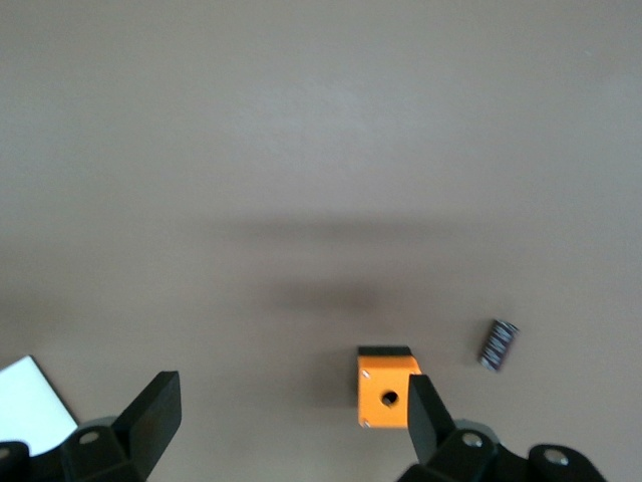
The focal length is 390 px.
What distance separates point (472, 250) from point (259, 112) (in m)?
0.315

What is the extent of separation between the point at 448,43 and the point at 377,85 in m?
0.093

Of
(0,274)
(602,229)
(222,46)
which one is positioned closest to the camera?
(222,46)

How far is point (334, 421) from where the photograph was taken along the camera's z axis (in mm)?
546

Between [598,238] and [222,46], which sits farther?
[598,238]

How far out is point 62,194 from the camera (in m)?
0.492

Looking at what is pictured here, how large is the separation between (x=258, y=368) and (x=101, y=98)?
39.6cm

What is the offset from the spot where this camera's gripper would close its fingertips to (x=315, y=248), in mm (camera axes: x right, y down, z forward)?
(1, -52, 334)

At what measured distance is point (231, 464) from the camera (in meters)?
0.565

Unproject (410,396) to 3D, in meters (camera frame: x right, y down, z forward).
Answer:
(0.032, 0.057, 0.143)

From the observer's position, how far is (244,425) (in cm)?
55.2

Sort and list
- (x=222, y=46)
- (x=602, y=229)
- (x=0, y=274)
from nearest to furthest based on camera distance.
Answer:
(x=222, y=46) < (x=602, y=229) < (x=0, y=274)

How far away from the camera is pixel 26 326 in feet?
1.742

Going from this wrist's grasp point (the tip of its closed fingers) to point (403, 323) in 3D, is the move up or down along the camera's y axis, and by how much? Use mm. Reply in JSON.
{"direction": "down", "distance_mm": 48}

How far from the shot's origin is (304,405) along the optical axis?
0.543 meters

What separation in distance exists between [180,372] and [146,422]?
458 mm

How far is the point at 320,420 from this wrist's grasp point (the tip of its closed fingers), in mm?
428

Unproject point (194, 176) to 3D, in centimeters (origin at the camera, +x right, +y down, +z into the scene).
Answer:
(-16.1, -8.3, 48.3)

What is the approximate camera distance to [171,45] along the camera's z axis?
0.453 m

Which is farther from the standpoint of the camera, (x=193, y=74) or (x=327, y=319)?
(x=327, y=319)

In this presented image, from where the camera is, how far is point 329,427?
1.801 feet

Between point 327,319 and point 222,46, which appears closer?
point 222,46

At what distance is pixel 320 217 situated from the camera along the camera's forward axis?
1.604ft

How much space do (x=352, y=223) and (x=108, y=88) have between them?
0.338m

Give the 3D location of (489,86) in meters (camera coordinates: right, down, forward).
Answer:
(0.195, -0.183, 0.453)

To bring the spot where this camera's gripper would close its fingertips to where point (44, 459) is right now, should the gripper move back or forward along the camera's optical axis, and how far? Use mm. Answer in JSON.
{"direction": "back", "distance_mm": 61}

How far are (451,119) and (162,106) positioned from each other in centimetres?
34.9
